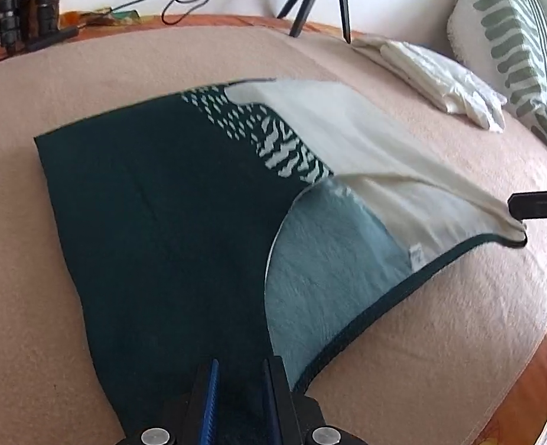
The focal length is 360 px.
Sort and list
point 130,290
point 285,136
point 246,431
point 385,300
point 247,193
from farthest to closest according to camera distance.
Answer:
1. point 285,136
2. point 247,193
3. point 385,300
4. point 130,290
5. point 246,431

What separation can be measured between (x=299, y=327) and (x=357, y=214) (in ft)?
0.274

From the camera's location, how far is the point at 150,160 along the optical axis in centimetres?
20.5

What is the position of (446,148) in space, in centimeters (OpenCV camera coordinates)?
(18.4, -8.3, 35.2)

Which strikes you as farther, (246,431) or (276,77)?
(276,77)

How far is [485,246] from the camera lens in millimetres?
254

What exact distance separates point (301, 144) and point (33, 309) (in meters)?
0.188

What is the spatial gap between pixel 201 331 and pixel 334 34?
1.974ft

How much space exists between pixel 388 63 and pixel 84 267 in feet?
1.656

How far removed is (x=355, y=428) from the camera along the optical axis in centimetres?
13.8

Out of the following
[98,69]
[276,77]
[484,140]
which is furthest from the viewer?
[484,140]

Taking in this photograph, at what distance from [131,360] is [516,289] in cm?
26.8

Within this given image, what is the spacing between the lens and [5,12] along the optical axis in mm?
280

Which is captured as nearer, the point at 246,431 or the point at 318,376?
the point at 246,431

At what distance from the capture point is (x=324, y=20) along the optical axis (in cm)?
65.5

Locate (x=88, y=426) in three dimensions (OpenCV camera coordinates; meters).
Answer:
(-0.070, 0.077, 0.110)

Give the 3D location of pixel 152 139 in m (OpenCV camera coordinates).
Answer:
(-0.074, -0.053, 0.217)

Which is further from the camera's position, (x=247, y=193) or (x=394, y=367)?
(x=247, y=193)

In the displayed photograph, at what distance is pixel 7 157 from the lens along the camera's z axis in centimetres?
20.0

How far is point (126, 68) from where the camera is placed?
311 millimetres

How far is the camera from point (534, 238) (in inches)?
11.84

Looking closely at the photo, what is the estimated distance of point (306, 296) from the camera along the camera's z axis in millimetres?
171

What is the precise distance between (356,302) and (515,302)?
0.148 meters
